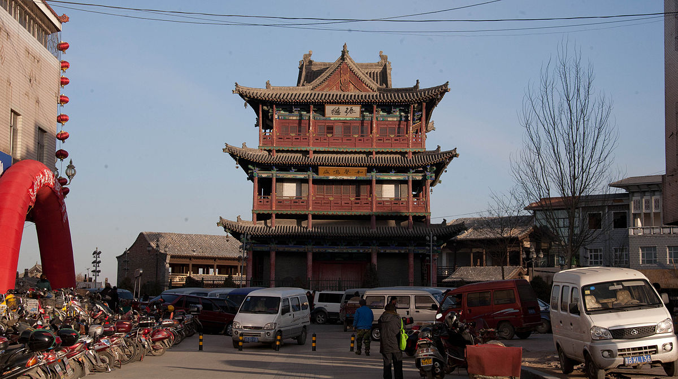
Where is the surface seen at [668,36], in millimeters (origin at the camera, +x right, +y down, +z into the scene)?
(10981, -5081, 21406)

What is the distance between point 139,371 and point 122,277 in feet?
204

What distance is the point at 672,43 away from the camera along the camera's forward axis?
835 inches

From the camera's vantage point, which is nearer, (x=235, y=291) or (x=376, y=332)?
(x=376, y=332)

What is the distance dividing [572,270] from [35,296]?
1372 cm

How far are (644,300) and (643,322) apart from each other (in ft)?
2.74

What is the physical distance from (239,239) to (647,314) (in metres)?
32.7

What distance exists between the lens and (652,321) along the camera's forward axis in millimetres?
11023

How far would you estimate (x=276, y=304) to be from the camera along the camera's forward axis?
20125 mm

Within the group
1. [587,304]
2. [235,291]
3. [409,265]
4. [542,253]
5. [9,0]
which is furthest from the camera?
[542,253]

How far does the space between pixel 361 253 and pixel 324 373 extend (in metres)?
29.0

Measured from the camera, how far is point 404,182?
43375 millimetres

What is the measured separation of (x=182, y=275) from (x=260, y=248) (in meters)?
20.6

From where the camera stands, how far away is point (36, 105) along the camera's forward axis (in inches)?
947

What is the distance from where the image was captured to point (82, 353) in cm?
1277

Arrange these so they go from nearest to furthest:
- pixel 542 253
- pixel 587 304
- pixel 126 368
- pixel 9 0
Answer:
pixel 587 304 < pixel 126 368 < pixel 9 0 < pixel 542 253

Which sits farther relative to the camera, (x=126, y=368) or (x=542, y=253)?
(x=542, y=253)

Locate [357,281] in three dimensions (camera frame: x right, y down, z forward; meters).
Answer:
(1.26, 6.10, 42.84)

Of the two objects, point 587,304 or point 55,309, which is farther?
point 55,309

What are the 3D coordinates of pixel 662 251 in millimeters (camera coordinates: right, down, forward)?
(25417, 4884, 50500)

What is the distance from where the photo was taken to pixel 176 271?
2584 inches

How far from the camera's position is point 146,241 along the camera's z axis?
66.4 meters

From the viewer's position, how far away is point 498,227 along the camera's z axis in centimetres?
5725
